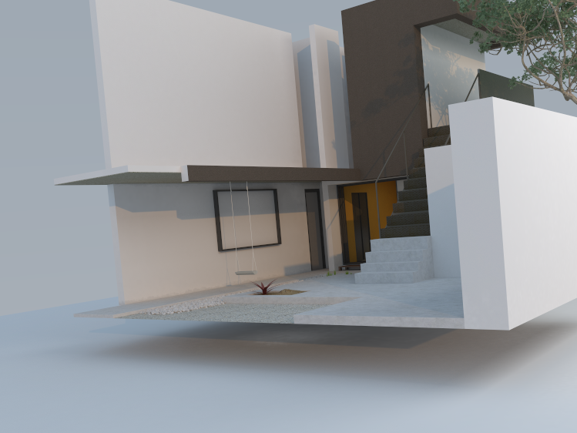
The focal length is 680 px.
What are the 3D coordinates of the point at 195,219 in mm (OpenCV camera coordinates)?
(-1881, 59, 13881)

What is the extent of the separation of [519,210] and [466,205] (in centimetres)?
65

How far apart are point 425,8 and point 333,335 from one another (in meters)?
7.11

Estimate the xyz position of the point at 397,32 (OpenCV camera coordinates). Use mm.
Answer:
(2299, -3846, 14388)

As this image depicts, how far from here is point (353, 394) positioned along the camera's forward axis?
7.29 metres

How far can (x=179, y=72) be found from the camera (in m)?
13.9

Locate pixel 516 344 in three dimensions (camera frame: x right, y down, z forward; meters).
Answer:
(3.13, 1.75, 9.12)

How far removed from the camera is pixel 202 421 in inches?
266

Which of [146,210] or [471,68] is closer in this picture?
[146,210]

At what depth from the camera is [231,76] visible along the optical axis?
49.3 ft

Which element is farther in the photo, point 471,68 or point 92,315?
point 471,68

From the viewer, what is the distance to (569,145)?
8695 millimetres

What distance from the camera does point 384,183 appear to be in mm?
18095

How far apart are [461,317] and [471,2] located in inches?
357

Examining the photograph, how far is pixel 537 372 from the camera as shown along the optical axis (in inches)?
294

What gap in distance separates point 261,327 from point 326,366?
412cm

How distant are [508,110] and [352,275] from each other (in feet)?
23.1

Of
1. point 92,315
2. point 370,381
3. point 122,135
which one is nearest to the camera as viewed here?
point 370,381

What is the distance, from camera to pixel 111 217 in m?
12.5

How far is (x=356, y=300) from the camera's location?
9.40 m

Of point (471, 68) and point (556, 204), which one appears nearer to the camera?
point (556, 204)

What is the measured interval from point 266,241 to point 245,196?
3.84 feet

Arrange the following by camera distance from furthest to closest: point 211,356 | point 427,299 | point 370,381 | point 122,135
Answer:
point 122,135 > point 211,356 > point 427,299 > point 370,381
